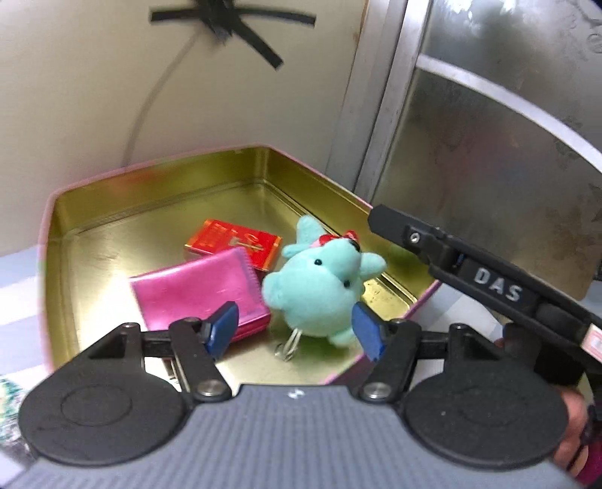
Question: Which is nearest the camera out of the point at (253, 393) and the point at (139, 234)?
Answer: The point at (253, 393)

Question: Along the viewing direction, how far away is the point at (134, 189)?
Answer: 0.30 m

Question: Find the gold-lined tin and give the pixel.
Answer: (112, 210)

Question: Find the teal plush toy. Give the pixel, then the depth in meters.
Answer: (320, 285), 0.20 m

